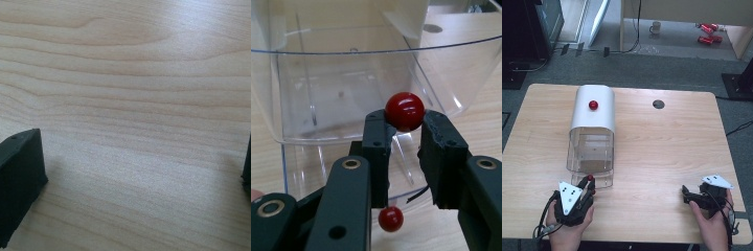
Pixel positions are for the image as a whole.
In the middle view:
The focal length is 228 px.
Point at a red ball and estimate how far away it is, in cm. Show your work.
Position in the image: (404, 111)
Endpoints: (385, 111), (425, 111)
Apparent size = 425 - 385 = 40 px
Real size: about 1.9 cm
Distance = focal length * real size / apparent size = 228 * 1.9 / 40 = 10.8 cm
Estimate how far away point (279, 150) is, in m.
0.23
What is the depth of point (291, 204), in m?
0.06
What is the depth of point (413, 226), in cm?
18.5
